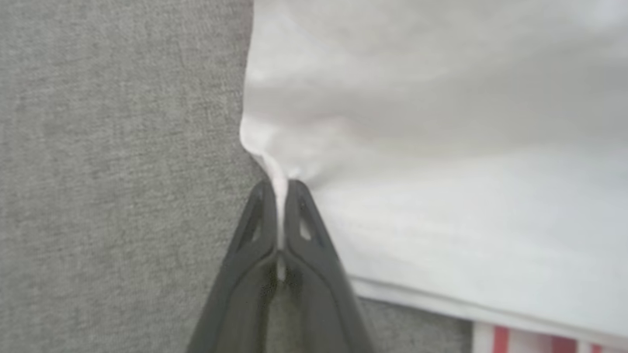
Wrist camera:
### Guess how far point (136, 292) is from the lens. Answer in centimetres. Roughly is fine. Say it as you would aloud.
nine centimetres

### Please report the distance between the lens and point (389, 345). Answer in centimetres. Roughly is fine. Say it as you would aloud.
nine centimetres

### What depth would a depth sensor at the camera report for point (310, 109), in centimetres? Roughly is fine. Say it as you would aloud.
ten centimetres

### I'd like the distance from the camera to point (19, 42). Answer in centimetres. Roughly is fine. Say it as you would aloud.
ten centimetres

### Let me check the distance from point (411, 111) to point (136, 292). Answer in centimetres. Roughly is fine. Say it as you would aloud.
eight centimetres

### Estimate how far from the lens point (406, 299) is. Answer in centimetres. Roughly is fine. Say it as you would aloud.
nine centimetres

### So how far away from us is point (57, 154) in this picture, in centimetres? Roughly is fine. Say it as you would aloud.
nine centimetres

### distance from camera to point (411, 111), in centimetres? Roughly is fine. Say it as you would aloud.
ten centimetres

